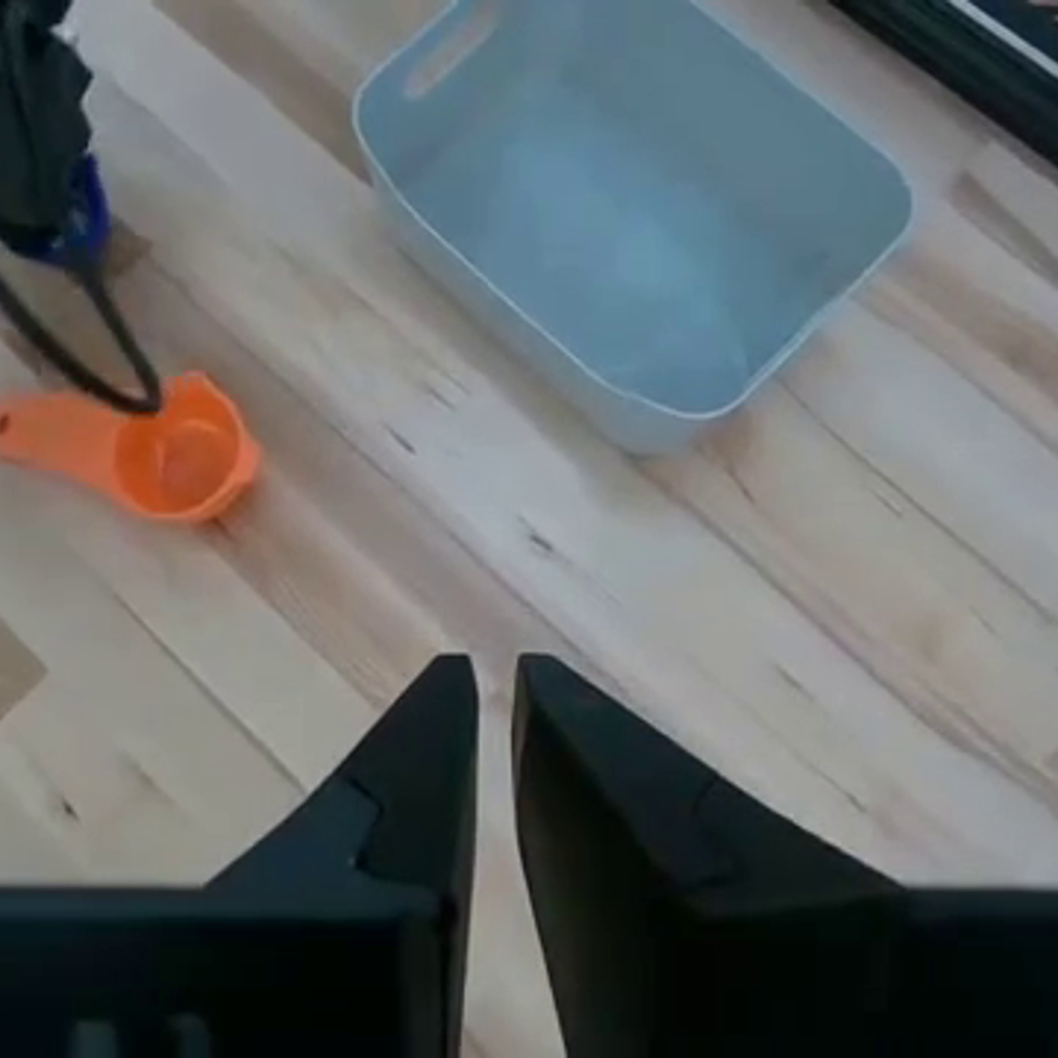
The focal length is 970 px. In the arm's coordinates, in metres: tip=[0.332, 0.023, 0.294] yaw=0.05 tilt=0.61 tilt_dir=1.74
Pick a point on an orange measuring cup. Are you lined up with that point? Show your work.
Orange measuring cup: at (174, 459)
Going straight down, the gripper lands at: (497, 761)
Error right in the picture ~ -0.142 m
Error up in the picture ~ 0.132 m
Picture right, in the arm's axes = (cos(yaw), sin(yaw)) = (cos(0.05), sin(0.05)) = (0.999, 0.050)
Picture up, in the arm's axes = (-sin(yaw), cos(yaw)) = (-0.050, 0.999)
Move = error right * picture right + error up * picture up = -0.142 * (0.999, 0.050) + 0.132 * (-0.050, 0.999) = (-0.148, 0.125) m
New position = tip + move = (0.332, 0.023) + (-0.148, 0.125) = (0.184, 0.148) m
Length of the move = sqrt((-0.148)**2 + 0.125**2) = 0.194 m
Lined up (within 0.02 m)? 0.194 >= 0.02, so no
